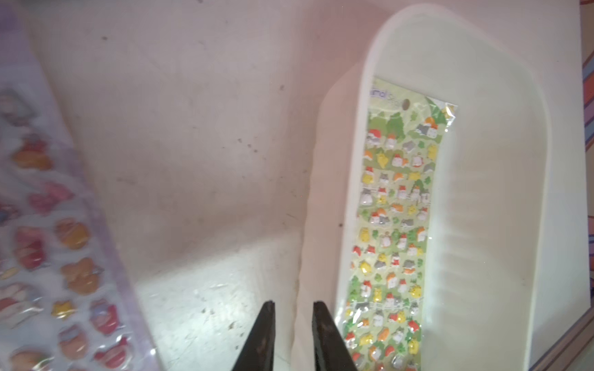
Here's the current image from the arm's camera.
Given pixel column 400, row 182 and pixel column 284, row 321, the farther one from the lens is pixel column 400, row 182.
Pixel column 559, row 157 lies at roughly three hundred one millimetres from the camera.
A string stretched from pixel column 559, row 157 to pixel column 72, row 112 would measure four hundred eighty-four millimetres.
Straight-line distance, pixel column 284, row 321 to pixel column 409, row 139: one hundred sixty-five millimetres.
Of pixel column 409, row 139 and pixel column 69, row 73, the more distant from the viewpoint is pixel column 409, row 139.
